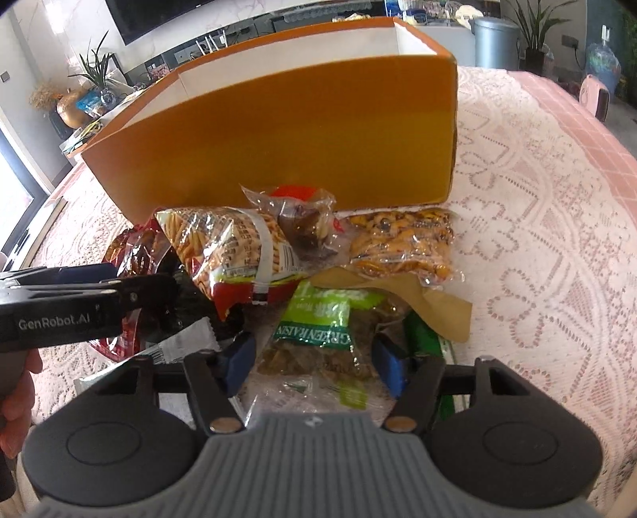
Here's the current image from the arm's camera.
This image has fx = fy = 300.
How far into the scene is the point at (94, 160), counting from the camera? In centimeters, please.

about 18.9cm

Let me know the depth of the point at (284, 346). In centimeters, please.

about 13.9cm

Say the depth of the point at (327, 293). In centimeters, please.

about 13.6cm

